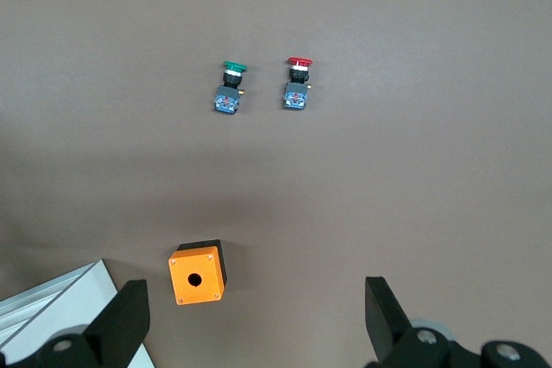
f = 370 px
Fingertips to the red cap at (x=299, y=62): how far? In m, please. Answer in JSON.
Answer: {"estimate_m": 0.449}
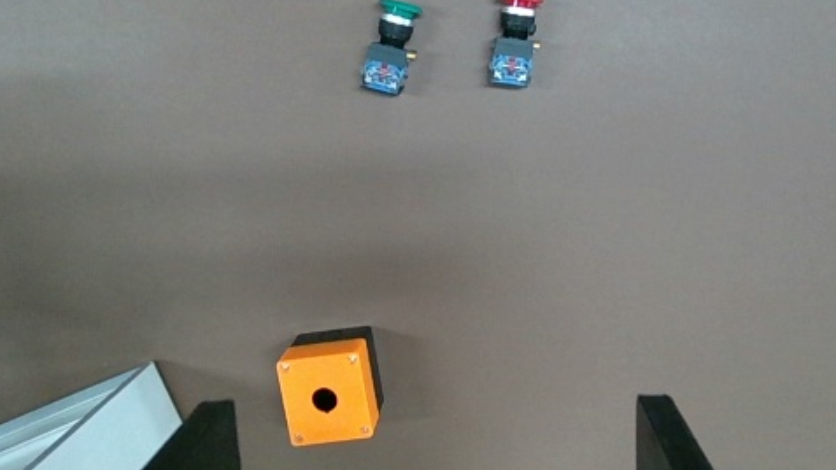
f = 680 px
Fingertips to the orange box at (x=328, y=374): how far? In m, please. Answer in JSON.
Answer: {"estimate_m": 0.446}
